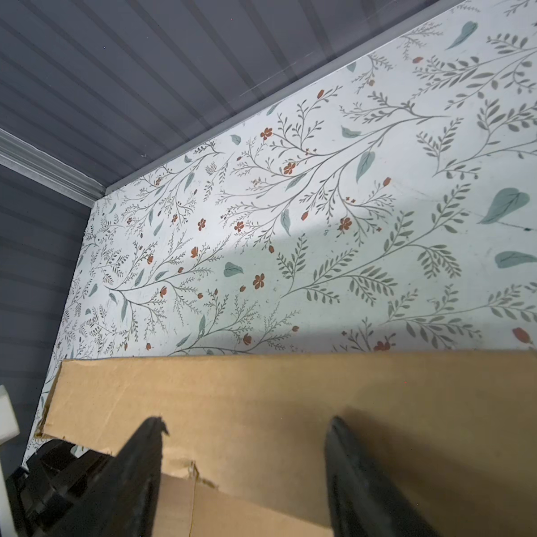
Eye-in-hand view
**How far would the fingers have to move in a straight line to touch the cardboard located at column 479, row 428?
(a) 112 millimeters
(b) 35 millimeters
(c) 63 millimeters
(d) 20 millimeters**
c

